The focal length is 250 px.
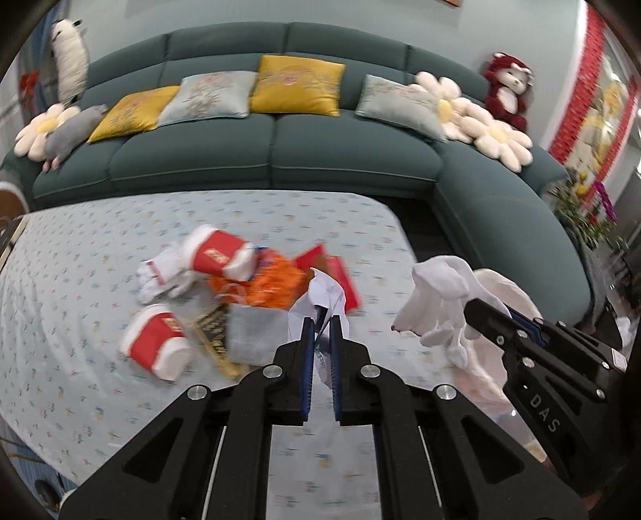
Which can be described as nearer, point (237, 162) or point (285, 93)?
point (237, 162)

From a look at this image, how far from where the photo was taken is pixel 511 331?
0.337ft

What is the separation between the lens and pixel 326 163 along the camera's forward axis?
83.5 centimetres

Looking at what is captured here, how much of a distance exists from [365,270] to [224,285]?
21.1 centimetres

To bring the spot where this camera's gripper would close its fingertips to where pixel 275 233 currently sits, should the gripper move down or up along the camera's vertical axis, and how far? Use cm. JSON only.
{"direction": "up", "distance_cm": 8.1}

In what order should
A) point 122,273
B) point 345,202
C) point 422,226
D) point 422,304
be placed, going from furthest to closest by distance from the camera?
1. point 422,226
2. point 345,202
3. point 122,273
4. point 422,304

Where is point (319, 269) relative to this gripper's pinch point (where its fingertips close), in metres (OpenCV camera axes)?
(-0.002, -0.023, 0.194)

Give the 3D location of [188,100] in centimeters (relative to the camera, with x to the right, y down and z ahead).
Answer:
(-56.6, -68.2, 77.9)

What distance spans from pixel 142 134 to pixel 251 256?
0.958 metres

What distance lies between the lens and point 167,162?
0.720 meters

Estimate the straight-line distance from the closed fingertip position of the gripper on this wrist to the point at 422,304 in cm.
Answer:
8.6

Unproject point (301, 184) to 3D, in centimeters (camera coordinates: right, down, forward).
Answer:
(-7.6, -28.1, 88.9)

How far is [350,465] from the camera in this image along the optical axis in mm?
200

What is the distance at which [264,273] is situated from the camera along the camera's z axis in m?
0.300

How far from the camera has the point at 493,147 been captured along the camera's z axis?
3.309ft

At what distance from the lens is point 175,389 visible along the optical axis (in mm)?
225

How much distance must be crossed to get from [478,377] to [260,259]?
1.099 ft

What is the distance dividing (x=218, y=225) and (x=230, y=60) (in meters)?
1.176

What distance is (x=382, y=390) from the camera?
68mm

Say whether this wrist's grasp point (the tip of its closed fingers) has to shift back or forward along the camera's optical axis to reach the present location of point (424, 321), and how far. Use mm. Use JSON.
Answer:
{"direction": "forward", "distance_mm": 45}

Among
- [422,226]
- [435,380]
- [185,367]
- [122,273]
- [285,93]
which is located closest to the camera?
[185,367]

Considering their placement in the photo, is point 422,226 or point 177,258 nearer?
point 177,258

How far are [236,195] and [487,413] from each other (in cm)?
60.5

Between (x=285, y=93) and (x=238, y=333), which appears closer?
(x=238, y=333)

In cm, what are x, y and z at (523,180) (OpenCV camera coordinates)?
(118.2, -46.5, 102.7)

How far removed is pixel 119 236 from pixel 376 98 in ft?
3.649

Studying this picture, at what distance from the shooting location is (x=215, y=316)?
28.8 centimetres
